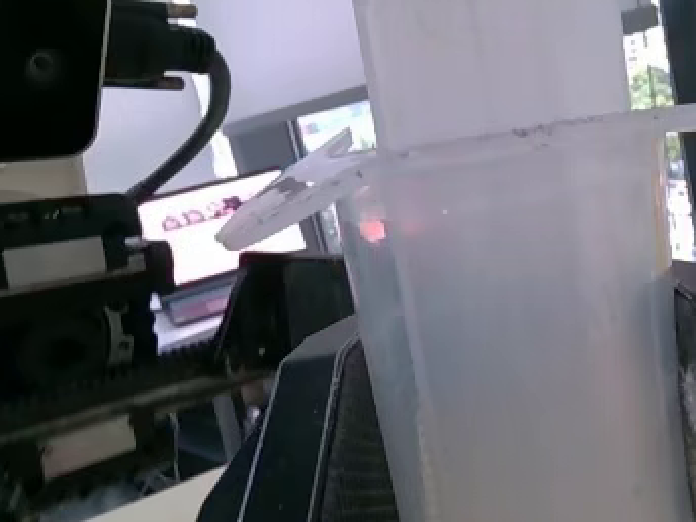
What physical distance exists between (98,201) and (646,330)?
12.6 centimetres

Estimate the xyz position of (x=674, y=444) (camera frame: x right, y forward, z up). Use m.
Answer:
(0.033, 0.077, -0.019)

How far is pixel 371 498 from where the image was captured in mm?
76

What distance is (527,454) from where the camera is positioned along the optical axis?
76 millimetres

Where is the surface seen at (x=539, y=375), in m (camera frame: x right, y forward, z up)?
(0.018, 0.074, -0.011)

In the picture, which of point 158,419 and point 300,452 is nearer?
point 300,452

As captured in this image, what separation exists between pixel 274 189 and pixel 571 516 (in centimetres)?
4.5

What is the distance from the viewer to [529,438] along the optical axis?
0.07 metres

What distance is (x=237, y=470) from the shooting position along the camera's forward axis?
0.232ft

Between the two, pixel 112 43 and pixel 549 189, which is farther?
pixel 112 43

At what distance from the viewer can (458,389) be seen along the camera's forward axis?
7.6cm

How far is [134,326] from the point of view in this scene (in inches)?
6.66

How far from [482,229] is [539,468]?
0.079ft

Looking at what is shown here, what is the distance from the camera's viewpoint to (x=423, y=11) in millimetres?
75

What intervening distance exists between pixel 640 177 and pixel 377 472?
38mm

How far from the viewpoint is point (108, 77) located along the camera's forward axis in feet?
0.59

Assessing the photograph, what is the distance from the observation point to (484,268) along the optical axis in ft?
0.24

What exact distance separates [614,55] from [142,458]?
4.86 inches

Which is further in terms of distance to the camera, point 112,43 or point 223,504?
point 112,43

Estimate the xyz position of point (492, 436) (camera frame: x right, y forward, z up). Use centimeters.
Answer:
(1.4, 7.6, -1.7)
